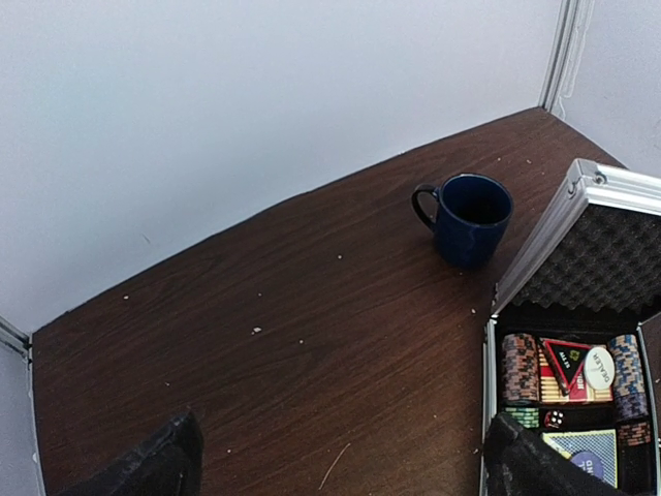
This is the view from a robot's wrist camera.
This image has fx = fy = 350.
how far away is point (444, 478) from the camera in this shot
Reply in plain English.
Depth: 275 millimeters.
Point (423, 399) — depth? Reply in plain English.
About 326 millimeters.
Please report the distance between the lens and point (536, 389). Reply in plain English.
That's 280 millimeters.
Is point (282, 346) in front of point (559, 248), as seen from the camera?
Nope
